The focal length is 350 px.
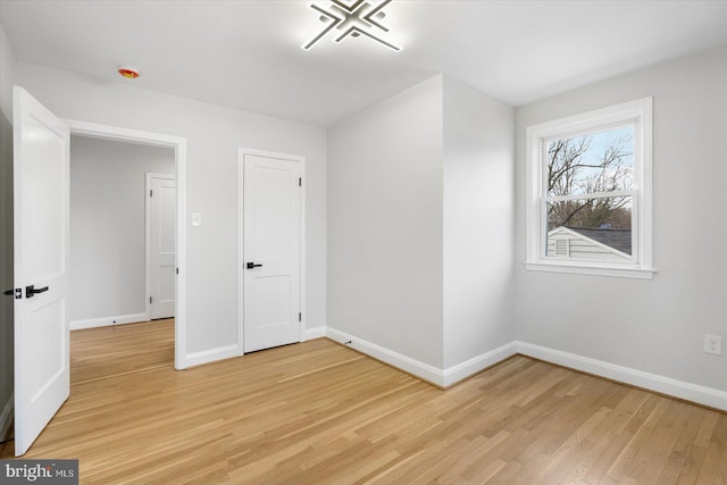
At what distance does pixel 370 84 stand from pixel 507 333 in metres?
2.72

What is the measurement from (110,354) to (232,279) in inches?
57.8

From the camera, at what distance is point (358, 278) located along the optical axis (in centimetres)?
378

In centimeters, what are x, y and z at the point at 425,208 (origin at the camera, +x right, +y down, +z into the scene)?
(53, -29, 301)

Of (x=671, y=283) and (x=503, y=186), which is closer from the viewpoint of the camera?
(x=671, y=283)

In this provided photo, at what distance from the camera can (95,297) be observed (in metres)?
4.68

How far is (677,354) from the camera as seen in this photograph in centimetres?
265

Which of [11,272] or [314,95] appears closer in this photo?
[11,272]

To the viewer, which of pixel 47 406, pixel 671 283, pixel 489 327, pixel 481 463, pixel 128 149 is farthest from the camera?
pixel 128 149

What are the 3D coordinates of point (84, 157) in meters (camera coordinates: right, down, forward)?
(-3.67, -1.12, 4.61)

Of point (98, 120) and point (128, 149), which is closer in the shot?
point (98, 120)

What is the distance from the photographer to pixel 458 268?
301cm

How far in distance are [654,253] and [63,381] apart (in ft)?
15.0

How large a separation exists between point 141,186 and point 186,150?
233cm

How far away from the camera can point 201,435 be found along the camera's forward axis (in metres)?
2.17

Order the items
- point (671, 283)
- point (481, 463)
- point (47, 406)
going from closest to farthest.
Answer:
point (481, 463), point (47, 406), point (671, 283)

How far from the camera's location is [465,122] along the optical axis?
3.06 m

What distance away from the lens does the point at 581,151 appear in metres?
3.30

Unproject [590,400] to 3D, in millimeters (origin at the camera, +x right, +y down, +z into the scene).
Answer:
(1692, 1179, 2619)

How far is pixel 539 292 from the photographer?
11.4ft

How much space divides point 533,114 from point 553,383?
2520mm

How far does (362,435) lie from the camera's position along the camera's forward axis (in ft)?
7.13

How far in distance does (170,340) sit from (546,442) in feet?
13.0
